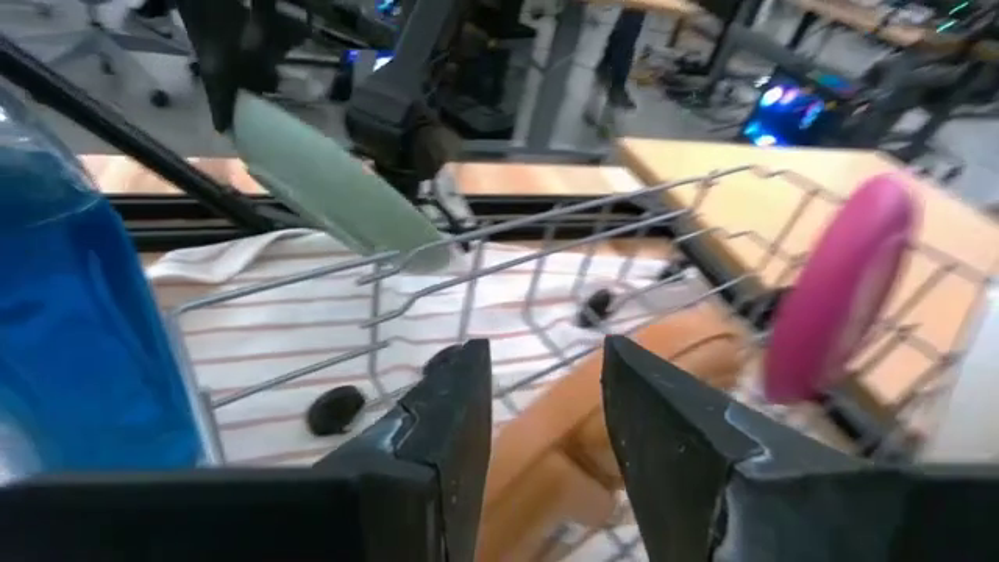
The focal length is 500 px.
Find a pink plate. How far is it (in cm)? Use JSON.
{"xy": [834, 302], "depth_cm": 32.0}
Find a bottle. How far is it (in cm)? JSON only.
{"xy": [95, 405], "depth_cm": 26.3}
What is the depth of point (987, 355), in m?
0.253
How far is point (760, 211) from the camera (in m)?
0.729
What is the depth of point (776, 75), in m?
2.437
